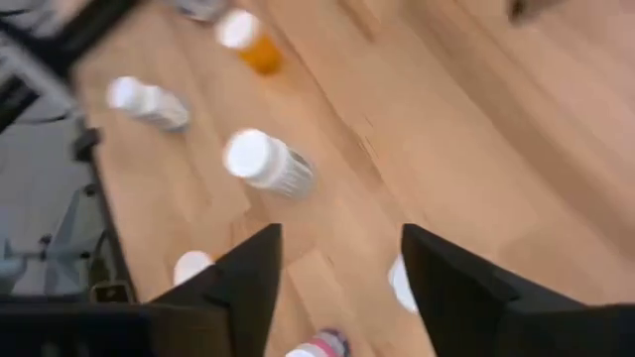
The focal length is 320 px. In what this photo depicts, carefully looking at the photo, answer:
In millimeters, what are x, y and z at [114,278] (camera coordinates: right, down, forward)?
(-252, 124, 405)

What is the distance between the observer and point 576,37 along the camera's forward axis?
286mm

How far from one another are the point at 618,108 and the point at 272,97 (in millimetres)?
329

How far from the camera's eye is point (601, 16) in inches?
11.11

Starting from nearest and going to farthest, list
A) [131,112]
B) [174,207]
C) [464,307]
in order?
[464,307] < [131,112] < [174,207]

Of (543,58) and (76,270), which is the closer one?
(543,58)

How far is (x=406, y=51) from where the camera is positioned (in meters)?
0.341

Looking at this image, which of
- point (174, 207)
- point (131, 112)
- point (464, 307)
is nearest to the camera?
point (464, 307)

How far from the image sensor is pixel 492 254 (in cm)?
27.6

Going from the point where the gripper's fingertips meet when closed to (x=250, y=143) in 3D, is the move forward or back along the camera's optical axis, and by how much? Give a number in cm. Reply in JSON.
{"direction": "forward", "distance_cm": 16.4}

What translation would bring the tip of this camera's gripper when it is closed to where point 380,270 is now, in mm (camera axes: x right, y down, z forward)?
(52, 67, 197)

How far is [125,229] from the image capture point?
0.434 m

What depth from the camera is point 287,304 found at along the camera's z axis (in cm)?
33.2

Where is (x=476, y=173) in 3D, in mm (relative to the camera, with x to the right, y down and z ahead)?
(147, -6, 293)

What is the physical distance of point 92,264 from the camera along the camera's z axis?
1.304 ft

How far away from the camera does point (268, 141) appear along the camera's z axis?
0.887 ft

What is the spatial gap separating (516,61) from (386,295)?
24.9 cm

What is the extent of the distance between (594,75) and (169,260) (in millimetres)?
475

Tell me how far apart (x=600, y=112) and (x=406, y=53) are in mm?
178

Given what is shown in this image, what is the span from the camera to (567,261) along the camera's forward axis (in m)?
0.257

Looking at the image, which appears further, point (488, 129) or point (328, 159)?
point (328, 159)

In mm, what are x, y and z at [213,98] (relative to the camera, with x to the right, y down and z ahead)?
(-132, -106, 422)

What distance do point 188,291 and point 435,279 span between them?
2.34 inches

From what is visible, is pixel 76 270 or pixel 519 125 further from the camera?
pixel 76 270

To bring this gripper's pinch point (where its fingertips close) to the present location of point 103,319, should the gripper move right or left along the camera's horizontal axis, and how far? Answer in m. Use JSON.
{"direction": "left", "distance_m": 0.034}

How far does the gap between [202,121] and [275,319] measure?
0.852 ft

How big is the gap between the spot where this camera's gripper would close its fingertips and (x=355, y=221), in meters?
0.218
